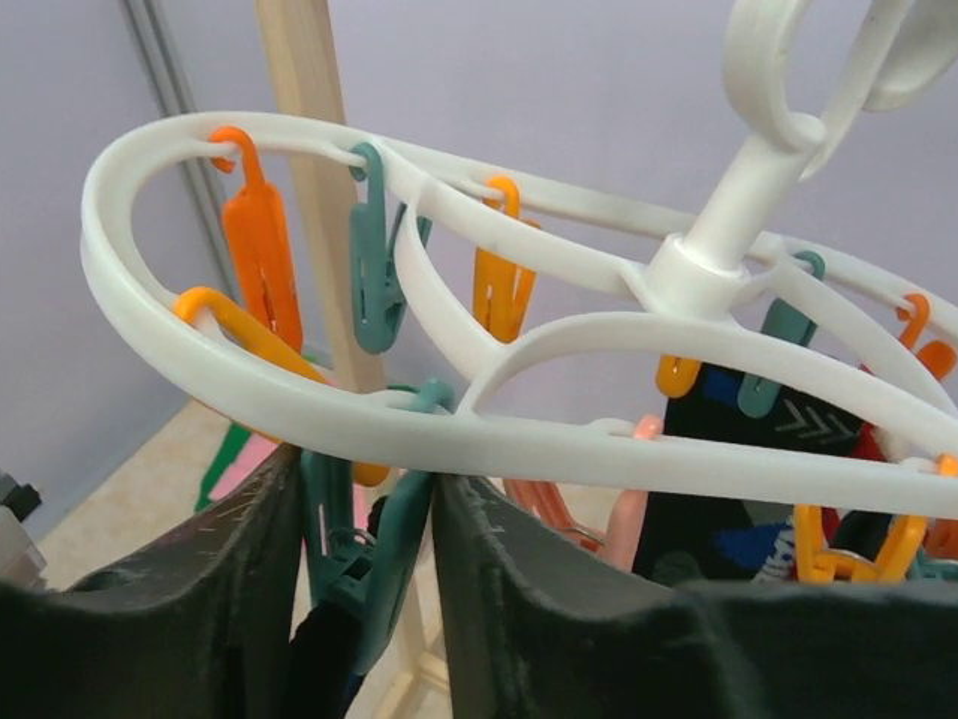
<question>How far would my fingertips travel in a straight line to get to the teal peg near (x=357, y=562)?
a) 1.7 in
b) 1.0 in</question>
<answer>b)</answer>
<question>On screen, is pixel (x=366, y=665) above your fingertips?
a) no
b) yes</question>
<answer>a)</answer>
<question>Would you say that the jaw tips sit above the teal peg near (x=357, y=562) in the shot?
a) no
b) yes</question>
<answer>b)</answer>
